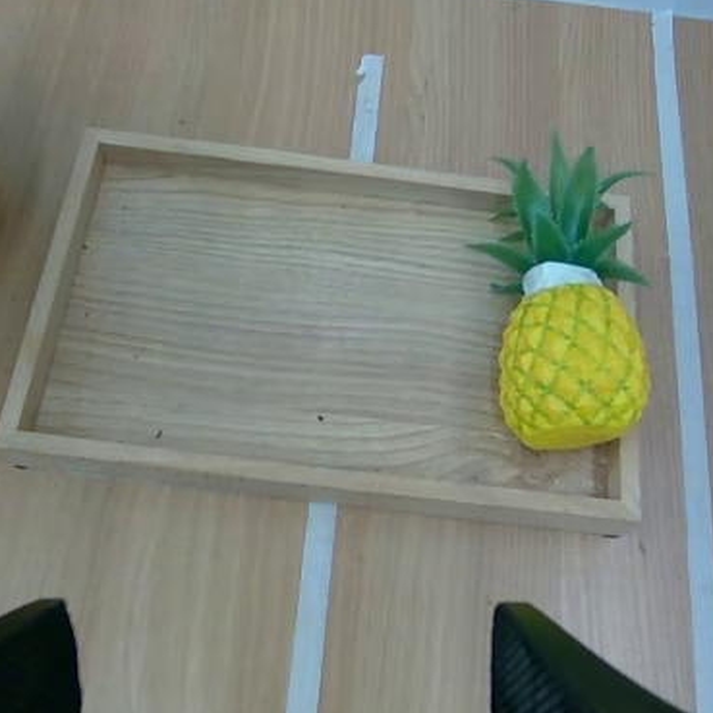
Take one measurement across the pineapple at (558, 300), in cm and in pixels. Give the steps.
Real size ≈ 12.2 cm
Edge pixels: (551, 161), (567, 449)
Apparent size = sqrt((567 - 551)^2 + (449 - 161)^2) = 288 px
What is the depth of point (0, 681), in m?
0.09
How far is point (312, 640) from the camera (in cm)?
30.1
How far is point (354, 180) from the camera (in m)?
0.35
